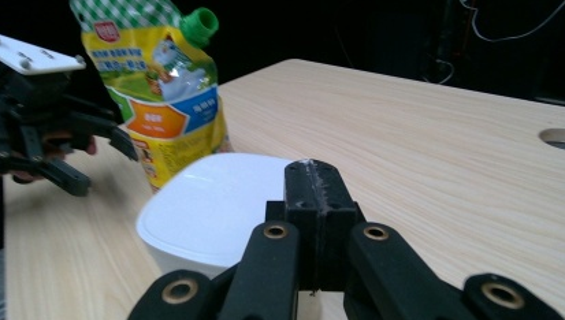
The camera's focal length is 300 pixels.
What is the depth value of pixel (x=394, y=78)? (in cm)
54.1
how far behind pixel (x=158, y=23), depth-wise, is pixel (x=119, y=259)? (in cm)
5.2
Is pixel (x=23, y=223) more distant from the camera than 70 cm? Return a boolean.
false
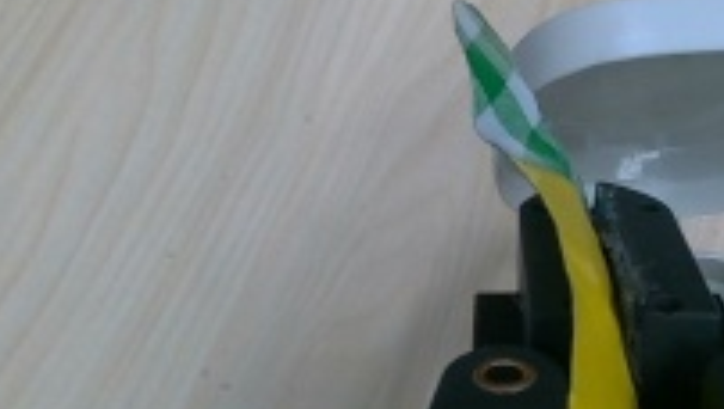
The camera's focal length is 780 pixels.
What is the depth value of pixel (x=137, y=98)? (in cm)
32.9
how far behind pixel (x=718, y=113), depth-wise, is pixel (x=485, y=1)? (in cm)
18.0
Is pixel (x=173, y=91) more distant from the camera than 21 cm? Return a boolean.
true
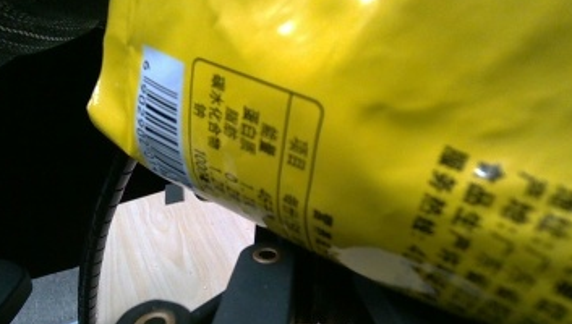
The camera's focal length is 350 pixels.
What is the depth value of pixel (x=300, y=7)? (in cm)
5.5
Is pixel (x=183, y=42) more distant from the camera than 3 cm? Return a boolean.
true
